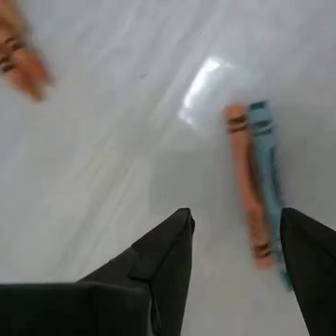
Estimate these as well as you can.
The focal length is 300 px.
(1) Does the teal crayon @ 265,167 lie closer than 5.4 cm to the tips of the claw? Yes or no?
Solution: yes
